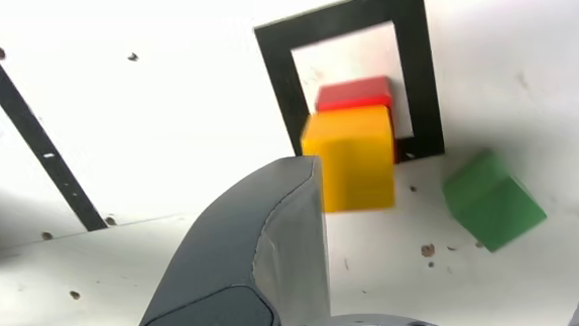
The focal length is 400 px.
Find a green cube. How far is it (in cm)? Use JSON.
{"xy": [494, 198], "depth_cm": 22.8}
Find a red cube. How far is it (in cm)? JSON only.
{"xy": [354, 94], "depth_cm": 21.5}
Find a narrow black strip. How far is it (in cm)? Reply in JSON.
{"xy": [40, 150], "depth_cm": 28.8}
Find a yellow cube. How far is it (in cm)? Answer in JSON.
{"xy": [350, 157], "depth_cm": 17.9}
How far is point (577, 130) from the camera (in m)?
0.244
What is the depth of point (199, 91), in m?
0.254
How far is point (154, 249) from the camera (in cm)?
32.6
